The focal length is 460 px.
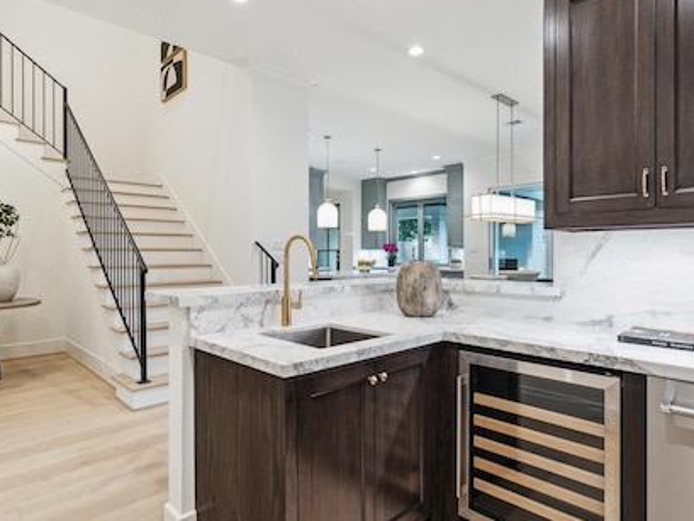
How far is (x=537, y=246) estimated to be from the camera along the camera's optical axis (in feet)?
27.0

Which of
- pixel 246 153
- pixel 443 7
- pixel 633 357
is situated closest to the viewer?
pixel 633 357

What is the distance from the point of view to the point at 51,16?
652cm

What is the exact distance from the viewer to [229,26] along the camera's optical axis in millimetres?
3572

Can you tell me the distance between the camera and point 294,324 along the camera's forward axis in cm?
218

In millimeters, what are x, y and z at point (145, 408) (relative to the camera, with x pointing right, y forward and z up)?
(-1633, 3553, -1186)

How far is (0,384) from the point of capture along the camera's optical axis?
4.05 metres

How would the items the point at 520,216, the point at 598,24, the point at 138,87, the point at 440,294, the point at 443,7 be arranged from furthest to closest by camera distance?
the point at 138,87 → the point at 520,216 → the point at 443,7 → the point at 440,294 → the point at 598,24

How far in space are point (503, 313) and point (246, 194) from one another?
3050 millimetres

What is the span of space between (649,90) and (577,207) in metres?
0.47

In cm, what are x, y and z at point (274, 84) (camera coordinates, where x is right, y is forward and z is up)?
(-77, 468, 183)

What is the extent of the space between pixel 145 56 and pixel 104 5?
418cm

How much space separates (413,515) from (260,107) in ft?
12.8

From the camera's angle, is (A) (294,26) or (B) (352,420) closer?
(B) (352,420)

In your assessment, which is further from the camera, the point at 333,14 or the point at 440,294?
the point at 333,14

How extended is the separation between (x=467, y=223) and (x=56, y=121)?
709cm

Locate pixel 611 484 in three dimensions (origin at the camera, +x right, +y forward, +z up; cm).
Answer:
(89, 161, -76)

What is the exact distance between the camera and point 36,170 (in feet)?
17.5

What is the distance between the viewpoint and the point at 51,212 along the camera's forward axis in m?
5.39

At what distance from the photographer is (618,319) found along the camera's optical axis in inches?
84.6

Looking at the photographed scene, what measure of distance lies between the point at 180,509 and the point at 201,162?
4.41 m

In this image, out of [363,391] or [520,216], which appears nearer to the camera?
[363,391]

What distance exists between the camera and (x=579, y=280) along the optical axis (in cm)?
226
